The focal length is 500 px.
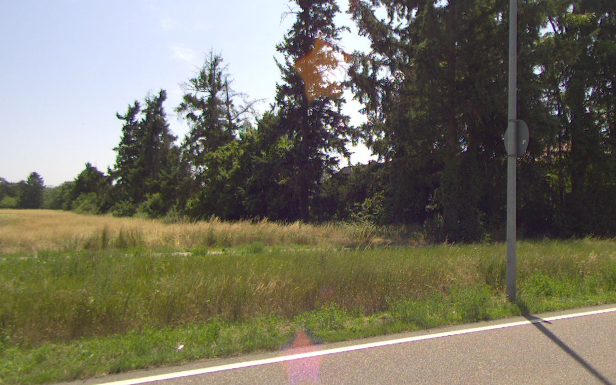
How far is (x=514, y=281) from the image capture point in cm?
901

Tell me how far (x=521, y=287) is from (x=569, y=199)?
2429 centimetres

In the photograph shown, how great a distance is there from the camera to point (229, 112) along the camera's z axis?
2221 inches

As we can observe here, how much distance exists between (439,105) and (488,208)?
10.2m

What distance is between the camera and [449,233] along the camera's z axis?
24.8 m

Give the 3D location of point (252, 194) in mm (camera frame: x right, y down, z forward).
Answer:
(-4226, 138, 38669)

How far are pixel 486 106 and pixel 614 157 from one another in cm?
1236

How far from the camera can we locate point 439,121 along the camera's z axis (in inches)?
1013

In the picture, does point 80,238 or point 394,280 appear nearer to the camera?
point 394,280

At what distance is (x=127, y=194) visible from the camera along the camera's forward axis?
79087mm

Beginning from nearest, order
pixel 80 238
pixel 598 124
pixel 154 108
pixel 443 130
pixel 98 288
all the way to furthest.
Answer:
pixel 98 288 < pixel 80 238 < pixel 443 130 < pixel 598 124 < pixel 154 108

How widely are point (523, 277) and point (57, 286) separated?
26.8 feet

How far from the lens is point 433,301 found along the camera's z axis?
724 cm

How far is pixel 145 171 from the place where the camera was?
75.6 m

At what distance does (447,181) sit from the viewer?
25.4 metres

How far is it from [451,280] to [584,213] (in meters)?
24.9

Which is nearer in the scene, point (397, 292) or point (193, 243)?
point (397, 292)

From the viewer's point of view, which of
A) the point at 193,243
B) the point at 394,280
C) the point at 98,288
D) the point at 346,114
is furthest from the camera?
the point at 346,114

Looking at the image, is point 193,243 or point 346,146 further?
point 346,146

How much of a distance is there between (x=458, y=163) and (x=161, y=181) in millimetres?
46593

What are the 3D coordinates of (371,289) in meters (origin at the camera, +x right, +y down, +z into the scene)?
(1.00, 1.45, 7.74)

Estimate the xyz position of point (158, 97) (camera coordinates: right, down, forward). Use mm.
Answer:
(-22774, -13875, 77639)

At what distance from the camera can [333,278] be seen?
7504 millimetres
